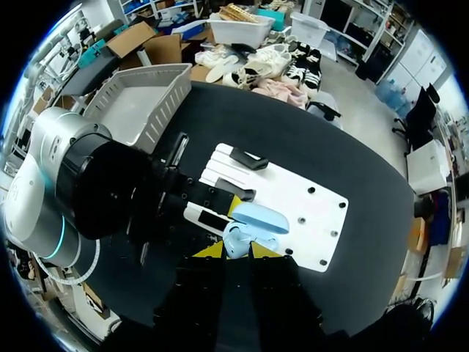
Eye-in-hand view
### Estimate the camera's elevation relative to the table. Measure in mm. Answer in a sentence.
The lens's height over the table is 279 mm.

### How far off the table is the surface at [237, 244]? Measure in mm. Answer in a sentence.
Measured up from the table, the surface at [237, 244] is at 156 mm.

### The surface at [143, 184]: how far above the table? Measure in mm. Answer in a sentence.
Relative to the table, the height of the surface at [143, 184] is 164 mm.

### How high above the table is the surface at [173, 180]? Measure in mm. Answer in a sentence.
Measured up from the table, the surface at [173, 180] is at 162 mm.

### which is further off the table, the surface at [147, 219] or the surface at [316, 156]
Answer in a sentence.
The one that's higher is the surface at [147, 219].

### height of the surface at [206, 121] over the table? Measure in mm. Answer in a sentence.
Measured up from the table, the surface at [206, 121] is at 0 mm.

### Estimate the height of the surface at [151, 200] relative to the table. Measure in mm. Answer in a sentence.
Measured up from the table, the surface at [151, 200] is at 159 mm.

